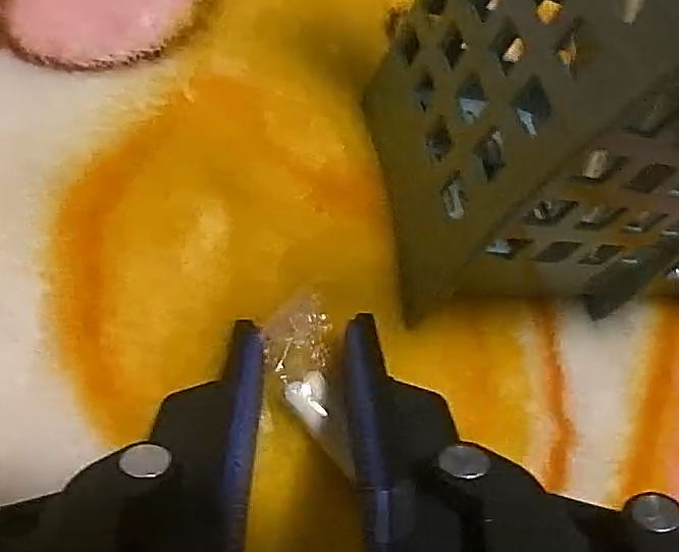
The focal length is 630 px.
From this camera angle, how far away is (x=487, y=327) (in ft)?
0.470

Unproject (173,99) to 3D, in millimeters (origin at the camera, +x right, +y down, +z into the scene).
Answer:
(-38, -40, 136)

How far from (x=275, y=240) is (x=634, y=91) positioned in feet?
0.257

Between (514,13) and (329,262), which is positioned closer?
(514,13)

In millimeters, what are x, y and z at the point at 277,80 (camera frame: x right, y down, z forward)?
(-15, -49, 151)

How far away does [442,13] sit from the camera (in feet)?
0.418

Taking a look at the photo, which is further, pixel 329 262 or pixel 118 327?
pixel 329 262

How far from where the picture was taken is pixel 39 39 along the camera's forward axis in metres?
0.128

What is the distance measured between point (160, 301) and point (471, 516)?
2.73 inches

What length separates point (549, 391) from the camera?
5.63 inches

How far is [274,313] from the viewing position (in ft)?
0.407

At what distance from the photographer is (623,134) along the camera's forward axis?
0.088m

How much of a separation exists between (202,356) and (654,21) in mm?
94

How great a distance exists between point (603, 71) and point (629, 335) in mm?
100

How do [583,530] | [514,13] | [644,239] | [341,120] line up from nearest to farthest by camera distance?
[583,530] < [514,13] < [644,239] < [341,120]

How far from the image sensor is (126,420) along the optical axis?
0.104 metres

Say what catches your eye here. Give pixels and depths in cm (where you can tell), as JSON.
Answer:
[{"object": "clear crinkly wrapper", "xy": [307, 380]}, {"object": "dark green slotted utensil caddy", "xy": [621, 58], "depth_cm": 8.0}]

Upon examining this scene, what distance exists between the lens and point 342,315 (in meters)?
0.130
